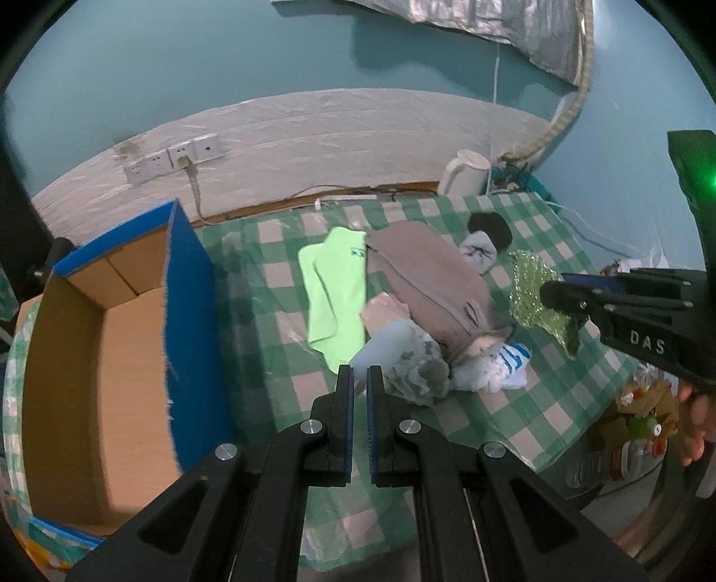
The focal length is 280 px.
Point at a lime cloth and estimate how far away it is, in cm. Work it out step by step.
Position in the image: (331, 265)
Edges: (309, 300), (365, 299)
Apparent size = √((365 - 309)² + (300 - 299)²) = 56 px
Actual size ≈ 6.4 cm
Distance from the camera = focal length · actual size / apparent size = 280 · 6.4 / 56 = 32.0 cm
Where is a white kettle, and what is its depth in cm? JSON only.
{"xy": [466, 174], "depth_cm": 77.1}
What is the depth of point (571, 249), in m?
0.39
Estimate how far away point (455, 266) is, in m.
0.31
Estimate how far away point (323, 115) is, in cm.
67.4
